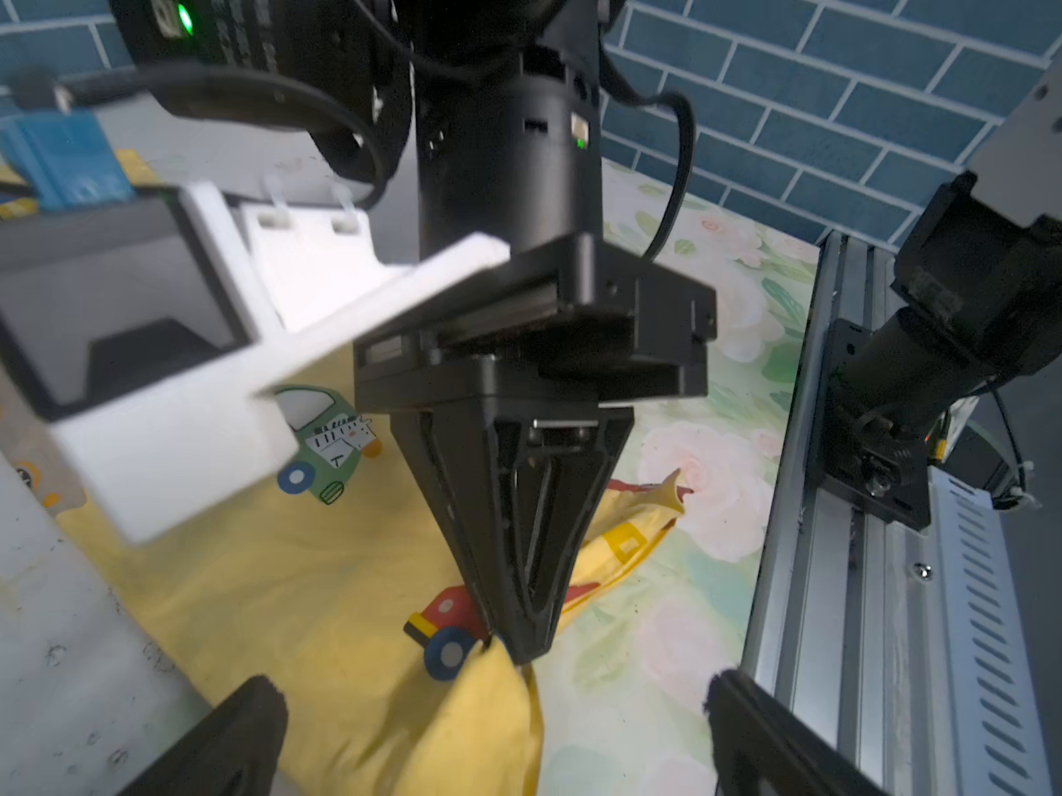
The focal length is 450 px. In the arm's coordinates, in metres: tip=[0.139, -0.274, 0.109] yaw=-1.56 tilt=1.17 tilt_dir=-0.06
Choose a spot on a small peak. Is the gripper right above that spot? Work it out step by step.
Small peak: at (512, 661)
Where the gripper would land: (449, 743)
Offset right in the picture ≈ 0.012 m
Offset up in the picture ≈ 0.013 m
Picture right, in the arm's axes = (cos(yaw), sin(yaw)) = (cos(-1.56), sin(-1.56)) = (0.011, -1.000)
Picture up, in the arm's axes = (-sin(yaw), cos(yaw)) = (1.000, 0.011)
Move = offset right × picture right + offset up × picture up = 0.012 × (0.011, -1.000) + 0.013 × (1.000, 0.011) = (0.013, -0.012) m
New position = tip + move = (0.139, -0.274) + (0.013, -0.012) = (0.152, -0.286) m
Length of the move = √(0.013² + (-0.012)²) = 0.018 m
Lined up (within 0.02 m)? 0.018 < 0.02, so yes
